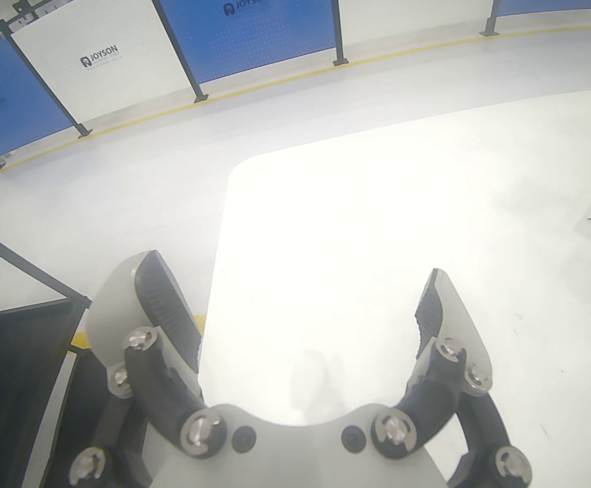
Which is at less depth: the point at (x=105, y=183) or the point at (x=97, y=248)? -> The point at (x=97, y=248) is closer.
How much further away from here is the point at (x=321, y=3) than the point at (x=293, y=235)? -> That's about 1.87 m.
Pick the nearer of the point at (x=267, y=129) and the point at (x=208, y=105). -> The point at (x=267, y=129) is nearer the lens.
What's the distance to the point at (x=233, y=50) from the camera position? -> It's roughly 2.46 m from the lens.
